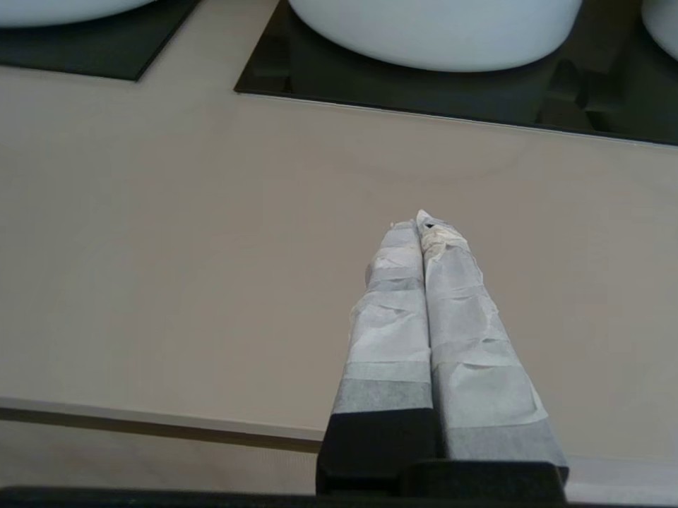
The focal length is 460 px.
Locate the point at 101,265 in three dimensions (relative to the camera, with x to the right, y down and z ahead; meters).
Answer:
(-0.137, 0.007, 0.278)

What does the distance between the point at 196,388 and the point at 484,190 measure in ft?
0.72

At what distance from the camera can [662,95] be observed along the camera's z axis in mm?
378

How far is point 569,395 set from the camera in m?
0.22

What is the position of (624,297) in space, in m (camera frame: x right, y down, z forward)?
(0.172, 0.026, 0.256)

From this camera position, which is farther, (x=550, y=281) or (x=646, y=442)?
(x=550, y=281)

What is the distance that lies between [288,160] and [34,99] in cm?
21.1

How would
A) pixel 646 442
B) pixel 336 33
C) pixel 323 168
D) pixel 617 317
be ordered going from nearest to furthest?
pixel 646 442
pixel 617 317
pixel 323 168
pixel 336 33

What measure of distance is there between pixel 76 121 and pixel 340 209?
21.7 cm

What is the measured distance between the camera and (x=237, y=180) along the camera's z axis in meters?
0.32

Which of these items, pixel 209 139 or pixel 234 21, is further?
pixel 234 21

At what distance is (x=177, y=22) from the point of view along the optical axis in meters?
0.44

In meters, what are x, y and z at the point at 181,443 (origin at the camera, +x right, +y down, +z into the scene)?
(-0.073, 0.089, 0.219)

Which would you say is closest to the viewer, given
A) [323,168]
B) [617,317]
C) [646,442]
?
[646,442]

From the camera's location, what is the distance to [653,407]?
217 mm

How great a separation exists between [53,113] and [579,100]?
423 millimetres

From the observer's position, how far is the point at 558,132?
351 mm

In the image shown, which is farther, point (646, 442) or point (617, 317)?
point (617, 317)

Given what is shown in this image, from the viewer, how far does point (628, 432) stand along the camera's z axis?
8.26 inches

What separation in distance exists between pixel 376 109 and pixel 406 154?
2.28 inches

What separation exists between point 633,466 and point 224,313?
0.22 m

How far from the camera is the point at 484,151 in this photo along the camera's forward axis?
0.33m

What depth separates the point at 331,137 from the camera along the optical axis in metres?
0.34
